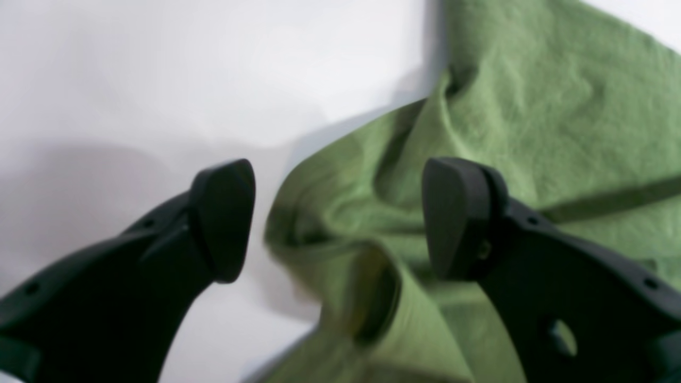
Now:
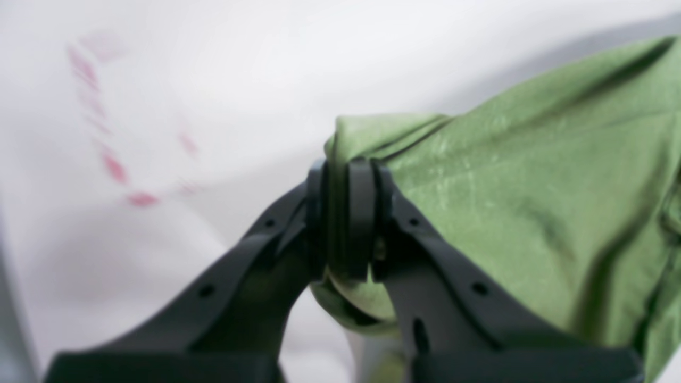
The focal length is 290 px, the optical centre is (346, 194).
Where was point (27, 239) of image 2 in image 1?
out of view
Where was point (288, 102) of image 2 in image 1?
out of view
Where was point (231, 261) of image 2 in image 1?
on the gripper
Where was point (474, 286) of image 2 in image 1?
on the gripper
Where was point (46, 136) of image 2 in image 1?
out of view
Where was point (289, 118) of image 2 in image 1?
out of view
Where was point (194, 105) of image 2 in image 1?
out of view
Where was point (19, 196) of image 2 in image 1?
out of view
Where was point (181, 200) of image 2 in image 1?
out of view
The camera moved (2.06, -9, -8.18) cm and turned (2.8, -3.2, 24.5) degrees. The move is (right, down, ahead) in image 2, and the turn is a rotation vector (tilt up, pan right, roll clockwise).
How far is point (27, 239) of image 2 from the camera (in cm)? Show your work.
Same point in image 1: out of view, so can't triangulate
Estimated depth ≈ 28.7 cm
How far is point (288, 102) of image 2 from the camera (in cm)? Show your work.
Same point in image 1: out of view, so can't triangulate
Estimated depth ≈ 28.6 cm
